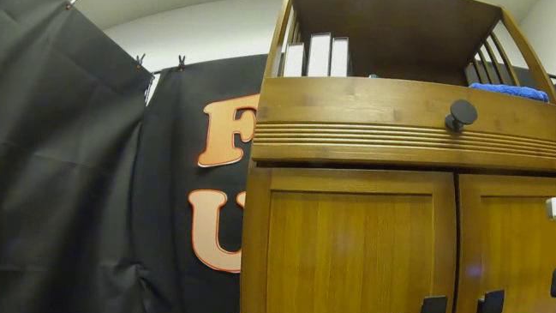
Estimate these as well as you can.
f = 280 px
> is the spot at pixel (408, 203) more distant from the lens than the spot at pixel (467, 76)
Nope
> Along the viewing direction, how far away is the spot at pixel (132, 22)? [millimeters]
2630 mm
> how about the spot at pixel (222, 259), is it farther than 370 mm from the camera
Yep
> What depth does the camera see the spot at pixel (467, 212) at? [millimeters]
282 mm
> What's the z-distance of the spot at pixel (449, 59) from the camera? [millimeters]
702 mm
